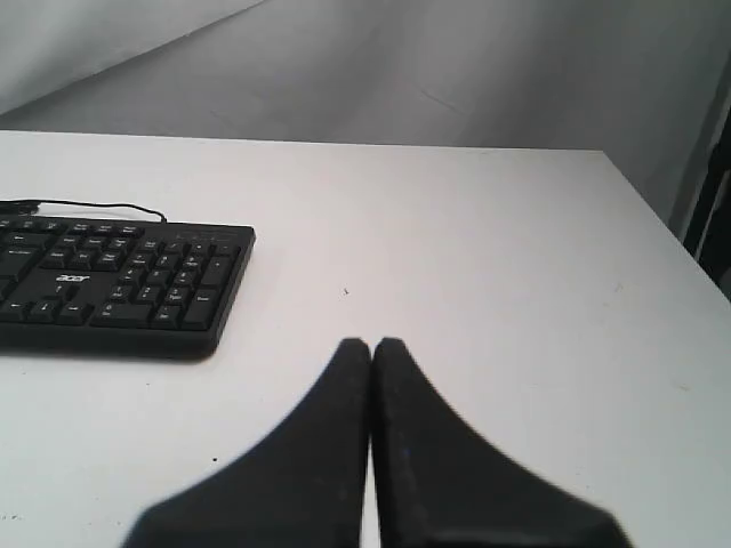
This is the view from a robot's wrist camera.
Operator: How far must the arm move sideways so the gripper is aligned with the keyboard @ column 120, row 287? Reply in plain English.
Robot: Measured sideways from the fingers, the position of the keyboard @ column 120, row 287 is 6.3 inches left.
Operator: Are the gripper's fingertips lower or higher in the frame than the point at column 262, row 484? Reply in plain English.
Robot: The gripper's fingertips are higher in the frame.
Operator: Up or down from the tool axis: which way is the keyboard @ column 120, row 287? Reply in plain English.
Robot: To aim directly at the keyboard @ column 120, row 287, the end effector must shift, in its own frame, down.
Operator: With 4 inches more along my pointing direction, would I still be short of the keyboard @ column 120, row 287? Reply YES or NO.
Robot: YES.
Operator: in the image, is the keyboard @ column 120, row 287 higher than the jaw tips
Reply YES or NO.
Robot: YES.
